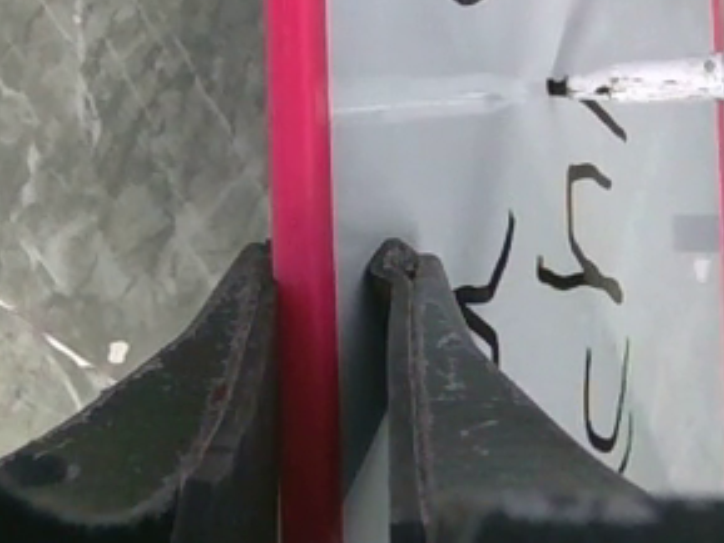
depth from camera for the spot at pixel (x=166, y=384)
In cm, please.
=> 9.8 cm
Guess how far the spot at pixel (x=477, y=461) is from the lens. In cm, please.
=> 8.0 cm
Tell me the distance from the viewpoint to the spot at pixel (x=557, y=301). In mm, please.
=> 206 mm
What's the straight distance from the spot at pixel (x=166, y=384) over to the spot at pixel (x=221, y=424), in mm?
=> 11 mm
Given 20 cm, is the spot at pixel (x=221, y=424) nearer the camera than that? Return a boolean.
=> true
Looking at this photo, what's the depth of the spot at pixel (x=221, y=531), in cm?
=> 8.1 cm
